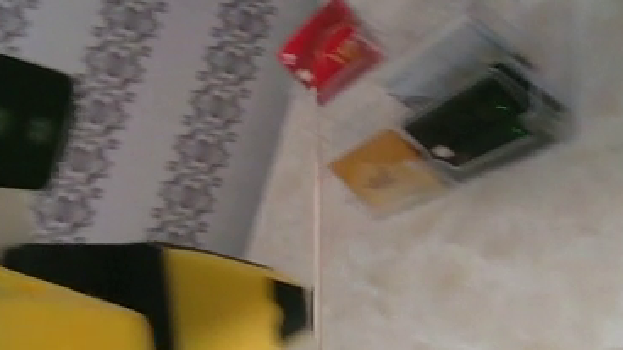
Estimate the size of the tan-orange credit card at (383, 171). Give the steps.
Real span ~ 5.7 cm
Opposite edges: (362, 143), (408, 203)
Span in pixels = sqrt((408 - 362)**2 + (203 - 143)**2) = 76 px
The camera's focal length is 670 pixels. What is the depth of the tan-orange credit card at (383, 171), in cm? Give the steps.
Distance from the camera = focal length * real span / span in pixels = 670 * 5.7 / 76 = 50.2 cm
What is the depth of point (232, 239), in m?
0.83
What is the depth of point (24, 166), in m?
0.22
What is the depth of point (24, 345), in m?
0.13
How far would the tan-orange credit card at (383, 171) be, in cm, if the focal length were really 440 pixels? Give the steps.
Distance from the camera = focal length * real span / span in pixels = 440 * 5.7 / 76 = 33.0 cm
